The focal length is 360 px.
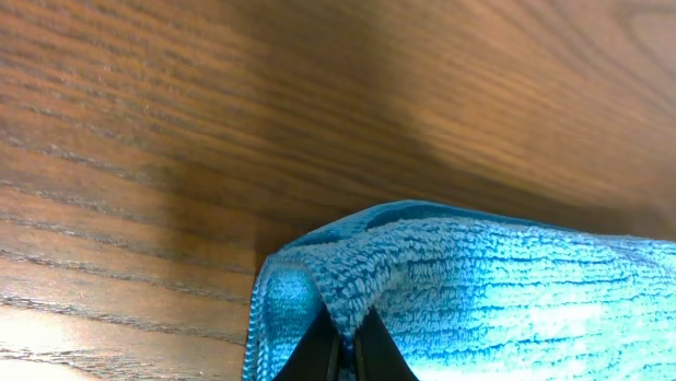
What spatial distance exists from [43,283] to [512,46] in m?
0.234

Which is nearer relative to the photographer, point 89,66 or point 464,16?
point 89,66

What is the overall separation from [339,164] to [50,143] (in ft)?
0.324

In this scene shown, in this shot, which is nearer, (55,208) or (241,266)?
(55,208)

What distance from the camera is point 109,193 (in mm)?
117

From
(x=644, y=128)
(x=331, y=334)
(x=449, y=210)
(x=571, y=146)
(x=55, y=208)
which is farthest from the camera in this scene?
(x=644, y=128)

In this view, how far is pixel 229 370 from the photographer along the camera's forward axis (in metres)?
0.133

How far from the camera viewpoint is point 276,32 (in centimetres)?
14.0

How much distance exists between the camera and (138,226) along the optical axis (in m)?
0.121

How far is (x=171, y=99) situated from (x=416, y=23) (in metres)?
0.115

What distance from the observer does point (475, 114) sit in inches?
7.25

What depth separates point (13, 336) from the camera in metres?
0.107

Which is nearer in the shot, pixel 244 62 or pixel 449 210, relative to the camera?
pixel 244 62

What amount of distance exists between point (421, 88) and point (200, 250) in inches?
4.77

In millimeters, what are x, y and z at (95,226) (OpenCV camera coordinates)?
(-79, 12, 116)

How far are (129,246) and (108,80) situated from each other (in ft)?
0.181

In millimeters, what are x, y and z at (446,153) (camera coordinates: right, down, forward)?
(54, -18, 176)

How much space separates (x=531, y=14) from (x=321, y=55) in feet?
0.453

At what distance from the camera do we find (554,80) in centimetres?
21.1

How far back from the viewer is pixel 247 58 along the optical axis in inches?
5.33

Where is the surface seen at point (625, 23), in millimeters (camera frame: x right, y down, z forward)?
(201, -117, 243)

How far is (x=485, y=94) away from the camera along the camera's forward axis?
7.36 inches

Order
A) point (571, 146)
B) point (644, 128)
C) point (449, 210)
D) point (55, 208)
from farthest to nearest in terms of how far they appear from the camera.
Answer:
point (644, 128)
point (571, 146)
point (449, 210)
point (55, 208)
